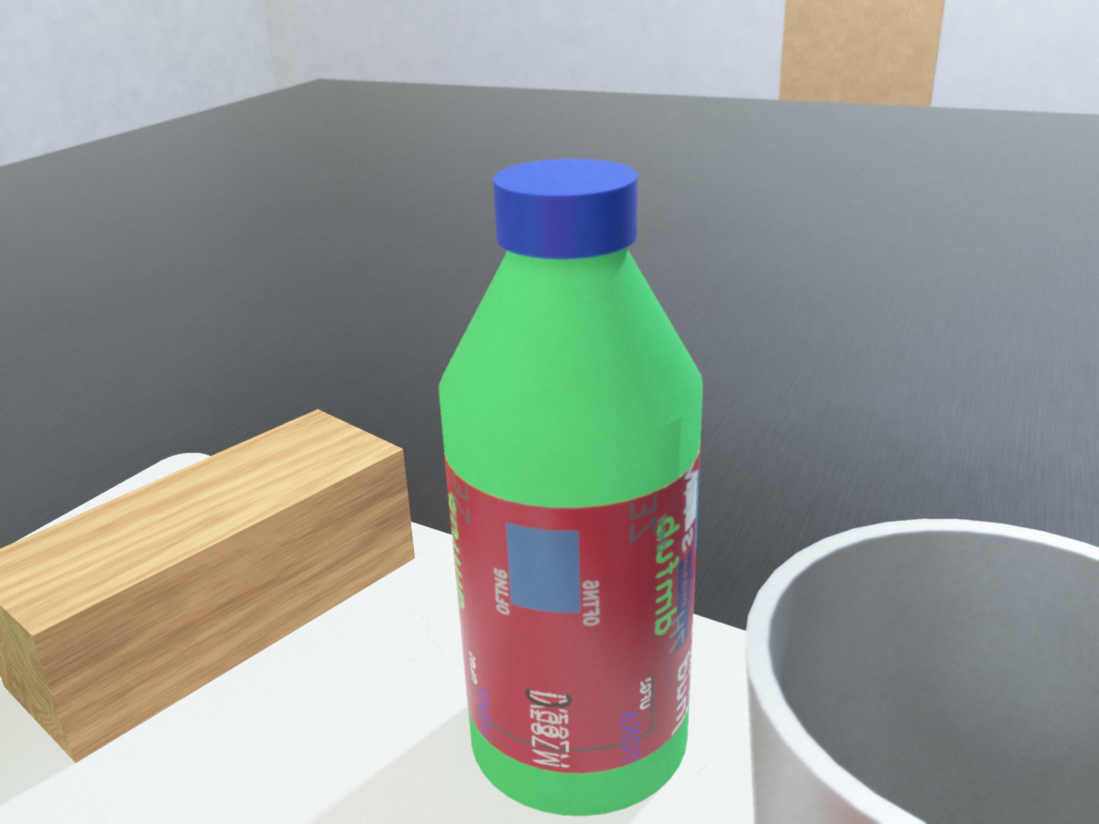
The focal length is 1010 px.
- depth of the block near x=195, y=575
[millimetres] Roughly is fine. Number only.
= 287
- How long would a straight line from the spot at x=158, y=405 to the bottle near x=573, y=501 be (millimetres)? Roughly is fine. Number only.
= 323
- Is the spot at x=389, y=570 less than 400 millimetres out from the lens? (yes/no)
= Yes.
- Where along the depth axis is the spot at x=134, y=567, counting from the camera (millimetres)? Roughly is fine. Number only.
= 280
